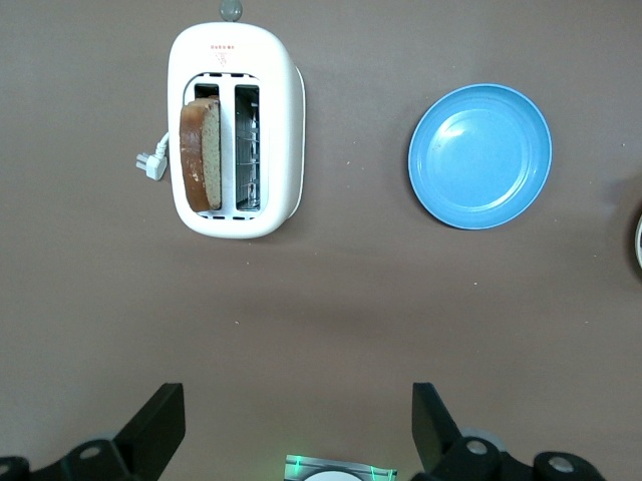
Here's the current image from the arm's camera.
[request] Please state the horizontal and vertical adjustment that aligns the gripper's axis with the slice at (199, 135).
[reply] The gripper should go 9.8 cm left and 14.1 cm up.
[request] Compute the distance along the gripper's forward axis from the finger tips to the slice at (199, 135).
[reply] 18.3 cm along the approach axis.
